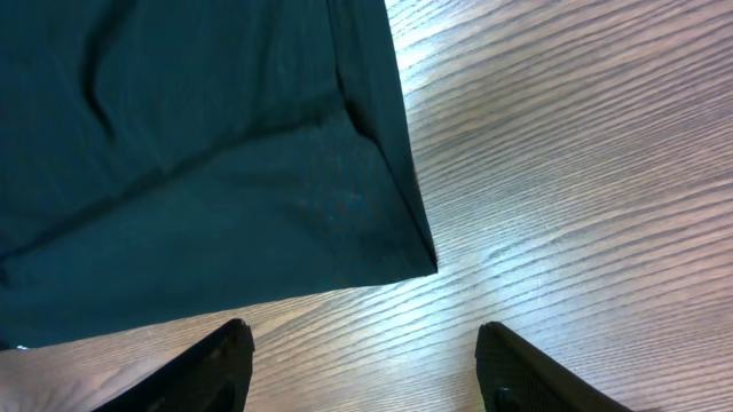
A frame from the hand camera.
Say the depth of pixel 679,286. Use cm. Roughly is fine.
Approximately 27 centimetres.
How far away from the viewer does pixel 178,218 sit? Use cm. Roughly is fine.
Approximately 32 centimetres.
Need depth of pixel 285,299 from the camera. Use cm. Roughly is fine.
Approximately 34 centimetres.
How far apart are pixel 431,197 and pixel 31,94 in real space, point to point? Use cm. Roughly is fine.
Approximately 33 centimetres.
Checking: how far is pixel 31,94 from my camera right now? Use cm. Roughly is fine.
Approximately 30 centimetres.
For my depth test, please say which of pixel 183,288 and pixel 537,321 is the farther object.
Pixel 183,288.
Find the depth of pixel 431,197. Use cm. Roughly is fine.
Approximately 28 centimetres.
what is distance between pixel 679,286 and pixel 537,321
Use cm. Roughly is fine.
Approximately 10 centimetres.
